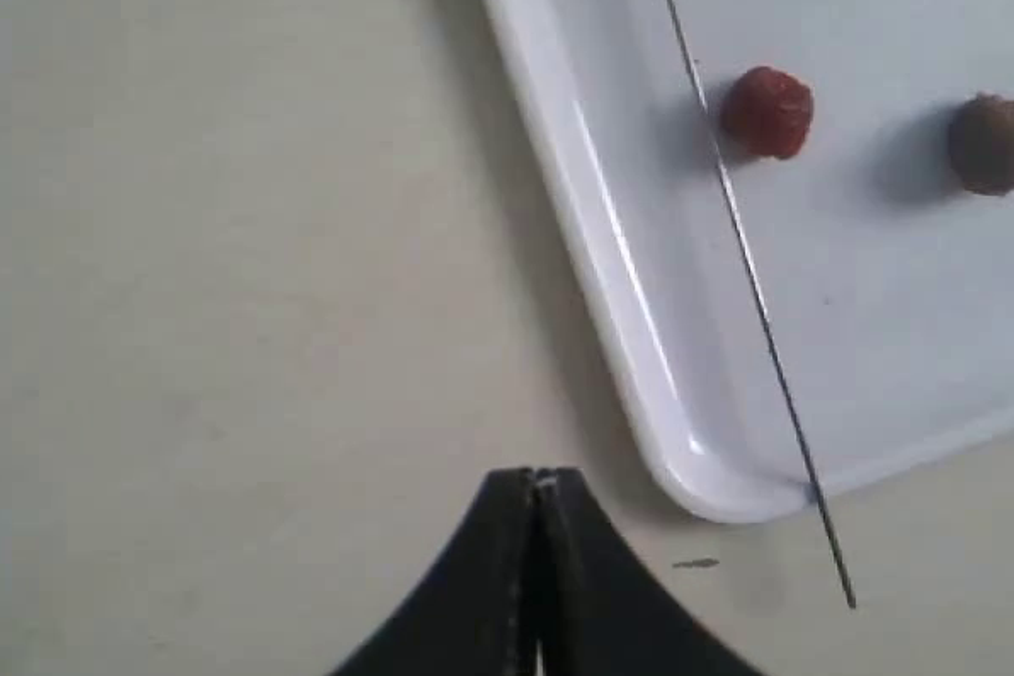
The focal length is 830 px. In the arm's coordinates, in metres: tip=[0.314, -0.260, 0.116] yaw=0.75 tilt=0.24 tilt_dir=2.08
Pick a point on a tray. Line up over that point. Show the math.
Tray: at (921, 295)
Where the gripper would land: (506, 359)
Offset right in the picture ≈ 0.123 m
Offset up in the picture ≈ 0.019 m
Picture right, in the arm's axes = (cos(yaw), sin(yaw)) = (cos(0.75), sin(0.75)) = (0.732, 0.682)
Picture up, in the arm's axes = (-sin(yaw), cos(yaw)) = (-0.682, 0.732)
Move = offset right × picture right + offset up × picture up = 0.123 × (0.732, 0.682) + 0.019 × (-0.682, 0.732) = (0.077, 0.098) m
Target = tip + move = (0.314, -0.260) + (0.077, 0.098) = (0.391, -0.162) m
Distance to move = √(0.077² + 0.098²) = 0.125 m
Already lined up (within 0.02 m)? 0.125 ≥ 0.02, so no
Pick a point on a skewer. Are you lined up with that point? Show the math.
Skewer: at (693, 65)
Where the gripper would land: (506, 359)
Offset right in the picture ≈ 0.054 m
Offset up in the picture ≈ 0.086 m
Picture right, in the arm's axes = (cos(yaw), sin(yaw)) = (cos(0.75), sin(0.75)) = (0.732, 0.682)
Picture up, in the arm's axes = (-sin(yaw), cos(yaw)) = (-0.682, 0.732)
Move = offset right × picture right + offset up × picture up = 0.054 × (0.732, 0.682) + 0.086 × (-0.682, 0.732) = (-0.019, 0.100) m
Target = tip + move = (0.314, -0.260) + (-0.019, 0.100) = (0.295, -0.160) m
Distance to move = √((-0.019)² + 0.100²) = 0.102 m
Lined up (within 0.02 m)? 0.102 ≥ 0.02, so no
